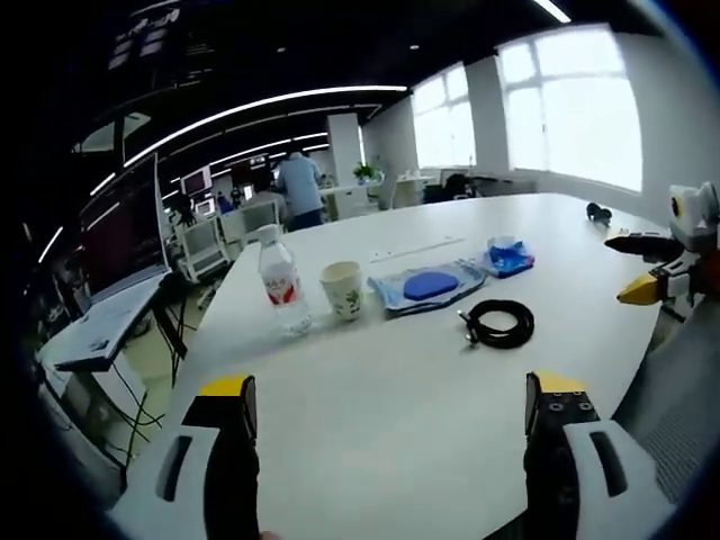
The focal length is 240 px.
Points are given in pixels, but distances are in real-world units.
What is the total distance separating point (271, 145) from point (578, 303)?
6.51 metres

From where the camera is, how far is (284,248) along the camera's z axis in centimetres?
33.0

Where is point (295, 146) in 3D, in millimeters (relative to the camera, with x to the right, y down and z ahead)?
(-1091, -1639, 2535)

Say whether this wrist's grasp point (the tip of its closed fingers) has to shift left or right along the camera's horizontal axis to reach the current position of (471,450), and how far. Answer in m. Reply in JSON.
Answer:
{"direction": "right", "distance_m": 0.086}

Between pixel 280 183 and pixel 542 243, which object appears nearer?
pixel 542 243

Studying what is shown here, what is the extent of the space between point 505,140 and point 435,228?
259.0cm

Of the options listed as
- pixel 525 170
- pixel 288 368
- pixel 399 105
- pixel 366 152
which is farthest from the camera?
pixel 366 152

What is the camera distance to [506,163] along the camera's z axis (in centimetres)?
249.7

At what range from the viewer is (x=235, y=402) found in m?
0.07

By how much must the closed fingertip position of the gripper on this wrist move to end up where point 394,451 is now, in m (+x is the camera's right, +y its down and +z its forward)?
(0.014, 0.114, 0.058)

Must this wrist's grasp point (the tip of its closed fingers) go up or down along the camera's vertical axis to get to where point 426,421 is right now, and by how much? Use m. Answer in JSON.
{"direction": "down", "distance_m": 0.096}

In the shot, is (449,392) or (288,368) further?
(288,368)

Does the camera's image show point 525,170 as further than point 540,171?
Yes

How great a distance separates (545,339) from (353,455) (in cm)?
28.8

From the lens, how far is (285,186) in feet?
7.95

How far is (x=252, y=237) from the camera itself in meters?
2.37

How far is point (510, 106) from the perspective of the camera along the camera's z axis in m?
2.07

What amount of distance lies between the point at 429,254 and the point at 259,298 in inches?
16.89

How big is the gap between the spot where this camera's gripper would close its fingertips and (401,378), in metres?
0.16

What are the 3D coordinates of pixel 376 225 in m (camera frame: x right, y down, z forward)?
(-0.023, -0.206, 0.937)

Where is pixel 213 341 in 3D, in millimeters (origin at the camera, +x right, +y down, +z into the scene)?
(-323, 123, 361)

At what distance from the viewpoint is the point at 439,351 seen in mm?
298

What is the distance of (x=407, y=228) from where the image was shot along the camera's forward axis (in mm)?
843

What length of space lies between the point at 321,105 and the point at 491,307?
18.570 ft

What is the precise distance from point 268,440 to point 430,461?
0.557 ft

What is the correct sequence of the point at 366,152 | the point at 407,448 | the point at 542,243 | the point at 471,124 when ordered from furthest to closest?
the point at 366,152, the point at 471,124, the point at 542,243, the point at 407,448

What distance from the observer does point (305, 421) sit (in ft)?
0.72
